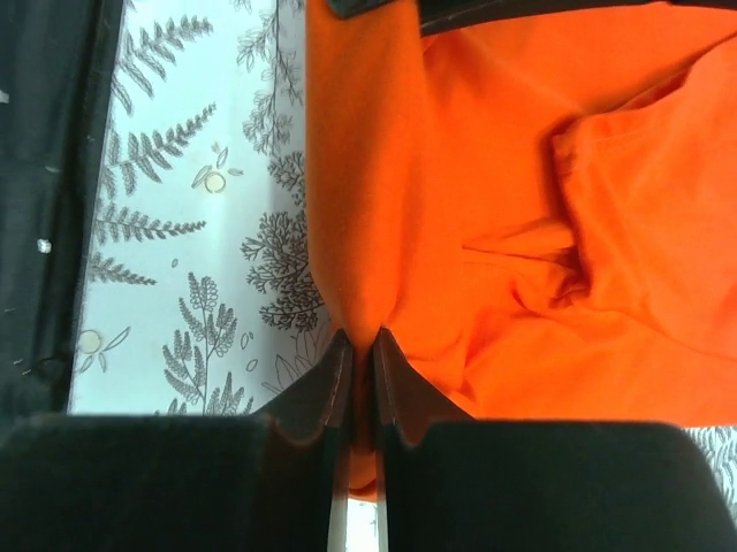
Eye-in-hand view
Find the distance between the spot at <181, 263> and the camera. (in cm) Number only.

16.8

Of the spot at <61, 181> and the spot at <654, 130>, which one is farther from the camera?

spot at <654, 130>

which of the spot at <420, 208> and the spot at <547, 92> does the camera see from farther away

spot at <547, 92>

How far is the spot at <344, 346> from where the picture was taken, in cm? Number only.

12.3

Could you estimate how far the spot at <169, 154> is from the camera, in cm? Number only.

16.3

